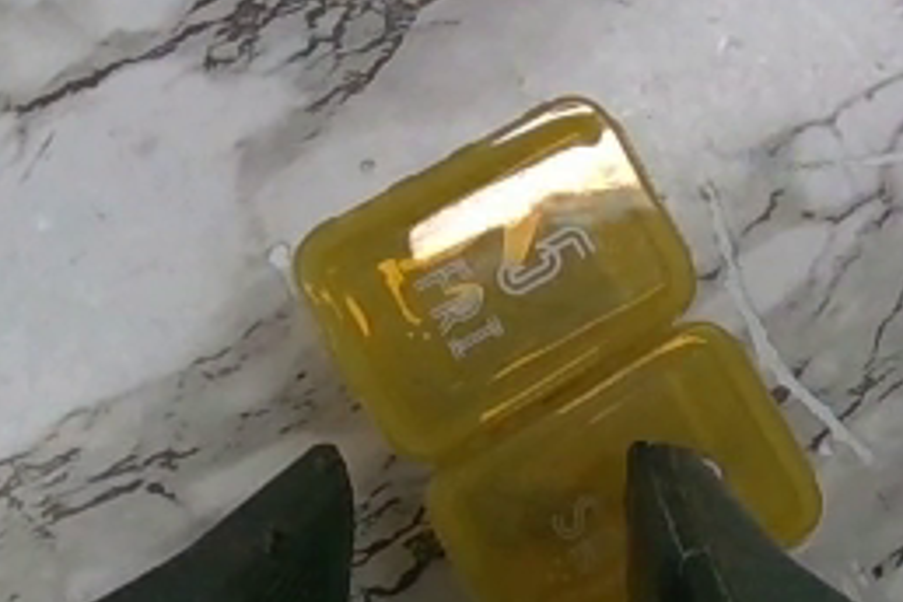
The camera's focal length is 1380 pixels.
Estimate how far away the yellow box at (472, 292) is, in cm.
15.3
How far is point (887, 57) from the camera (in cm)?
19.1
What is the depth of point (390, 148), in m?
0.17
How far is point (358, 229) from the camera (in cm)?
14.7
